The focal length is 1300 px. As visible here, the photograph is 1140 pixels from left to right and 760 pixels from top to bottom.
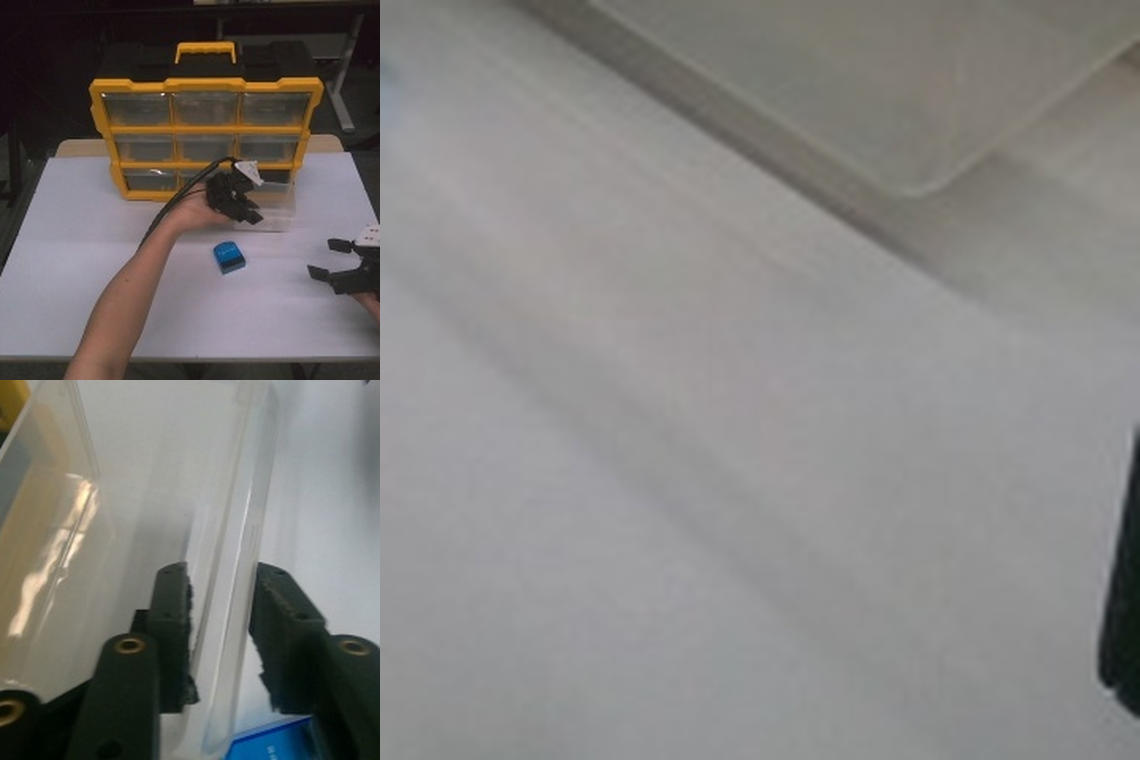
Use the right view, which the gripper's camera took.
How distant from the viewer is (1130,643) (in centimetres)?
10.1

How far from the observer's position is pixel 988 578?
183 mm

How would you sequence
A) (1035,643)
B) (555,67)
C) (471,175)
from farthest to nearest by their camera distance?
(555,67), (471,175), (1035,643)

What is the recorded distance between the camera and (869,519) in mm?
188

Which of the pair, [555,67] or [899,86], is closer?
[899,86]

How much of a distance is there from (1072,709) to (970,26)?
0.294 feet

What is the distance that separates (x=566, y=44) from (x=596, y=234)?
55 mm

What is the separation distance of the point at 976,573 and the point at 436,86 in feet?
0.456

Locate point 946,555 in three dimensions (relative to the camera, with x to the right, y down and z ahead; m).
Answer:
(0.024, 0.024, 0.185)

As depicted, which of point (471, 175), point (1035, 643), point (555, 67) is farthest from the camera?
point (555, 67)

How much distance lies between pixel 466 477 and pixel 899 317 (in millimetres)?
73

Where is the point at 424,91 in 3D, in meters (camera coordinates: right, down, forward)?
(-0.065, -0.056, 0.244)

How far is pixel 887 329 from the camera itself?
211mm

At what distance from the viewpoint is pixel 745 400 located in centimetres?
20.0

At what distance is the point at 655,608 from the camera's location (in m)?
0.176

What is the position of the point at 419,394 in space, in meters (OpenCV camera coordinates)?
(-0.054, 0.002, 0.197)

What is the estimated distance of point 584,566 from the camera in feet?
0.589

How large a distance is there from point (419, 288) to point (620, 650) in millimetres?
76

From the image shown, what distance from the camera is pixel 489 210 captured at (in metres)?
0.224

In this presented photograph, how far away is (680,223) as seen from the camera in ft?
0.736

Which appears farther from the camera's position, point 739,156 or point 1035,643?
point 739,156
